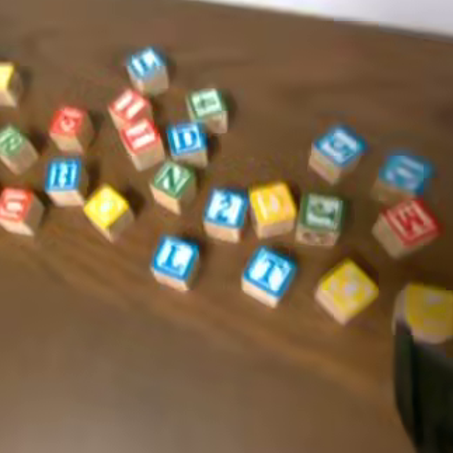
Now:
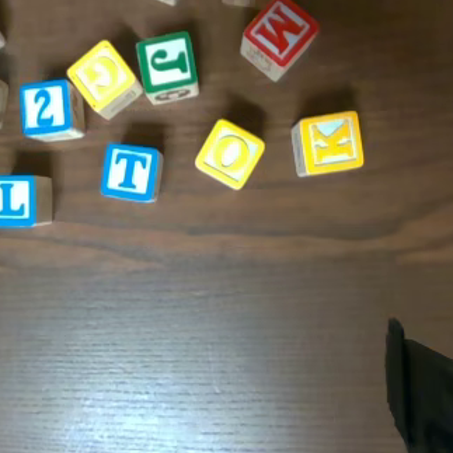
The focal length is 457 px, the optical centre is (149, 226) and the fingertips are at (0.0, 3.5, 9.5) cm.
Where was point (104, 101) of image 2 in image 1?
[268, 221]
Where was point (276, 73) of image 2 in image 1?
[398, 249]
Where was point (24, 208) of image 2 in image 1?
[181, 267]
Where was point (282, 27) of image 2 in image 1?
[413, 220]
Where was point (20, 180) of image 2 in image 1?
[187, 247]
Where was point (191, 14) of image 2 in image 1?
[343, 193]
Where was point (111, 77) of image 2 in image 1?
[279, 207]
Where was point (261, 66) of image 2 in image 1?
[387, 242]
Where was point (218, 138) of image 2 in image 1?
[344, 274]
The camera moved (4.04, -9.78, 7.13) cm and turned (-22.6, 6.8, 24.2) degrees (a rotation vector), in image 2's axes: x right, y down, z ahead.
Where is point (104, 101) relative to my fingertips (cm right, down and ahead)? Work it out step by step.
Same point in image 1: (268, 221)
Lens distortion: small
Corrected for the turn = (268, 221) rotated by (22.6, -6.8, -24.2) degrees = (168, -5)
Disparity in y = -5 - 101 = -106 px
Pixels from centre = -5 - 226 = -231 px
Depth = (focal length × move down - pixels from centre × move ahead) / disparity = (457 × (-9.78) - (-231) × 7.13) / (-106) = (-4469.46 - (-1647.03)) / (-106) = -2822.43 / (-106) = 26.6 cm
Right of the camera = (x - centre x) × depth / focal length = (104 - 149) × 26.6 / 457 = -2.6 cm
Down from the camera = (y - centre y) × depth / focal length = (101 - 226) × 26.6 / 457 = -7.3 cm
Offset = (right, down, depth) - fingertips = (-2.6, -7.3, 26.6) - (0.0, 3.5, 9.5) = (-2.6, -10.8, 17.1) cm
Is that point where the fingertips would close? no
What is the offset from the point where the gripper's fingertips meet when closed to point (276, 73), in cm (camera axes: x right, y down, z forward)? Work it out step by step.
Same point in image 1: (398, 249)
Lens distortion: small
Corrected for the turn = (398, 249) rotated by (22.6, -6.8, -24.2) degrees = (302, -30)
Disparity in y = -30 - 73 = -103 px
Pixels from centre = -30 - 226 = -256 px
Depth = (focal length × move down - pixels from centre × move ahead) / disparity = (457 × (-9.78) - (-256) × 7.13) / (-103) = (-4469.46 - (-1825.28)) / (-103) = -2644.18 / (-103) = 25.7 cm
Right of the camera = (x - centre x) × depth / focal length = (276 - 149) × 25.7 / 457 = 7.1 cm
Down from the camera = (y - centre y) × depth / focal length = (73 - 226) × 25.7 / 457 = -8.6 cm
Offset = (right, down, depth) - fingertips = (7.1, -8.6, 25.7) - (0.0, 3.5, 9.5) = (7.1, -12.1, 16.2) cm
Is that point where the fingertips would close? no
